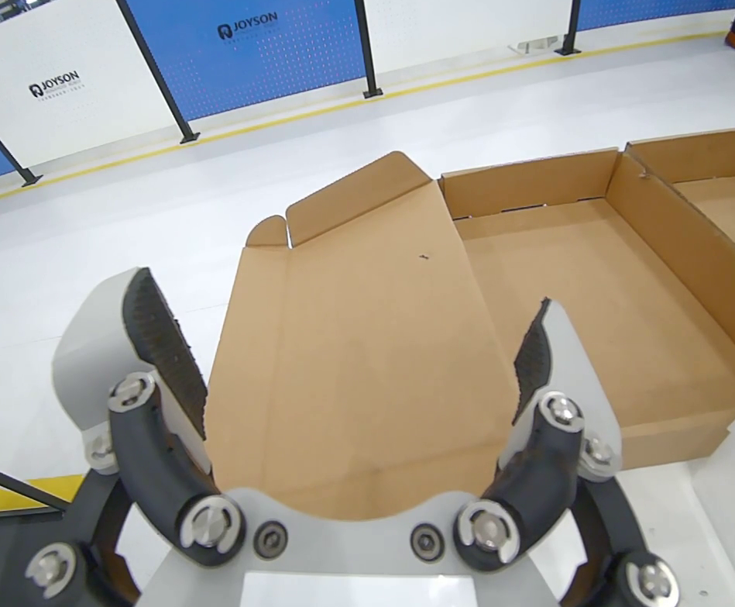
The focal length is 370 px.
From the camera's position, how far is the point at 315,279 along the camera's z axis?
1.328 ft

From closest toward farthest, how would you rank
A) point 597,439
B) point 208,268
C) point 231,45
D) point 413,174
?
1. point 597,439
2. point 413,174
3. point 208,268
4. point 231,45

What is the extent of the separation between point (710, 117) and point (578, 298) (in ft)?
6.987

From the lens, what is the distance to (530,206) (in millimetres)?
475

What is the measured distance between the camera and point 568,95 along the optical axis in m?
2.095

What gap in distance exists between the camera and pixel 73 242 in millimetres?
2050

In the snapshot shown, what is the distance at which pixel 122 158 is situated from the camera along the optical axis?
108.90 inches

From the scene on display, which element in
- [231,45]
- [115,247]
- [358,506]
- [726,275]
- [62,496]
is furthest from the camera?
[231,45]

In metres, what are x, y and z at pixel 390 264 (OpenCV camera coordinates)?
(0.023, -0.039, 0.370)

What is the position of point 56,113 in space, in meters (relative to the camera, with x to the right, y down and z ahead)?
(-2.493, -1.517, 2.622)

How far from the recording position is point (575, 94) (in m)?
2.075

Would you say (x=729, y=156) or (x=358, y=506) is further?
(x=729, y=156)

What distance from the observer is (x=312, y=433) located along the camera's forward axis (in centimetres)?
28.7

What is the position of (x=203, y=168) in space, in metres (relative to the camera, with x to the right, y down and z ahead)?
(-1.111, -0.911, 2.381)

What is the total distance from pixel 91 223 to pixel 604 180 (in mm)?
2674

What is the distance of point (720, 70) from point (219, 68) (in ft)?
10.700

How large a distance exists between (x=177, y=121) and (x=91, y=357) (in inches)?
137.68

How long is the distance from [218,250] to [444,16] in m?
2.257

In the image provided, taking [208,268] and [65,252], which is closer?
[208,268]

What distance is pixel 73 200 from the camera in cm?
242.1

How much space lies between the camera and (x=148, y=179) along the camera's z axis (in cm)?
242.9

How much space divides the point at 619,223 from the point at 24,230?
3224 millimetres
